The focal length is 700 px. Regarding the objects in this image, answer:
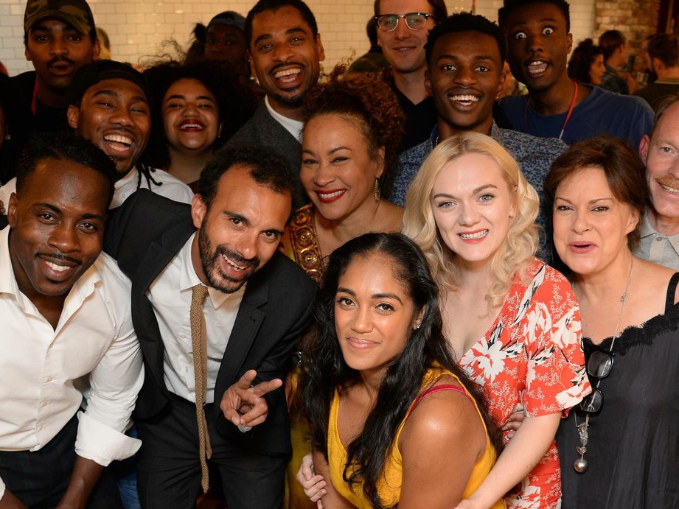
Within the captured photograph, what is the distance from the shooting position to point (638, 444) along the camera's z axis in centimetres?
222

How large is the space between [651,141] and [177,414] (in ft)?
6.96

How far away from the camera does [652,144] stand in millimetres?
2623

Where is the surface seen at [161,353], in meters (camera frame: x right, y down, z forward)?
(-0.67, 0.37, 2.63)

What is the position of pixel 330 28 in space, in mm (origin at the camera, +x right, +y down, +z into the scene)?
(-98, -2538, 7789)

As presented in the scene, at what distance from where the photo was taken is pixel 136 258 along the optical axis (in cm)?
267

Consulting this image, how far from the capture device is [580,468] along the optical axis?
2315mm

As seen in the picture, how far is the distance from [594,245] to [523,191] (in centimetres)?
32

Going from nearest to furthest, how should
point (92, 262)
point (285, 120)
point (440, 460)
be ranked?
point (440, 460) < point (92, 262) < point (285, 120)

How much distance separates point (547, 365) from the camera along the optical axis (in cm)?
220

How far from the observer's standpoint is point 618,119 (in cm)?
360

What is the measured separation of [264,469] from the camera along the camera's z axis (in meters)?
2.80

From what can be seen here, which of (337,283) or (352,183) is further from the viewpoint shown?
(352,183)

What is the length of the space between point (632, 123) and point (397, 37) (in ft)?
4.46

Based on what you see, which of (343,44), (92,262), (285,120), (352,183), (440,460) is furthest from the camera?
(343,44)

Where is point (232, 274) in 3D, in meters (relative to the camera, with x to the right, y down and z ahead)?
(-0.37, 0.07, 2.45)

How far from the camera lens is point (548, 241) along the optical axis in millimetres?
2918

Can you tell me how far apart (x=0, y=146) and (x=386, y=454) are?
2.19 m

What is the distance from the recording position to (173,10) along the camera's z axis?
275 inches

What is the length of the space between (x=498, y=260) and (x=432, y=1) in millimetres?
2223

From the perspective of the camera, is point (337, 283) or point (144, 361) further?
point (144, 361)

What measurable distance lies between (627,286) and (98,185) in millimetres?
1814

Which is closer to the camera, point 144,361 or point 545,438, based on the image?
point 545,438
